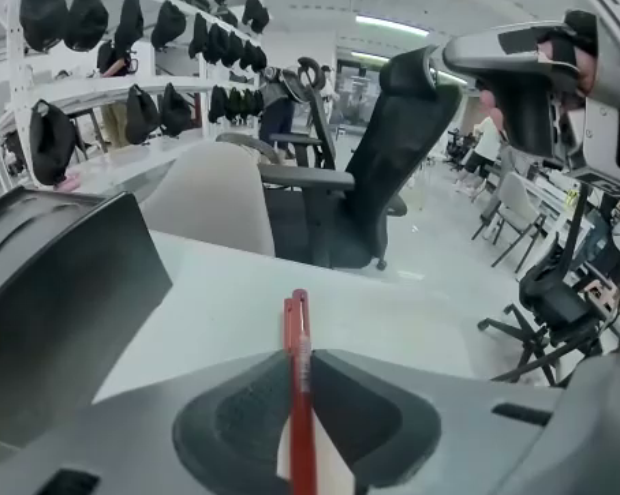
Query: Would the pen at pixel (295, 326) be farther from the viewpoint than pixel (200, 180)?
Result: No.
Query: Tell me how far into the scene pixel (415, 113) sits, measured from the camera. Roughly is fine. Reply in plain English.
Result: 528 mm from the camera.
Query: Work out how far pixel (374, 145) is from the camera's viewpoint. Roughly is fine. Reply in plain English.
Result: 734 mm.
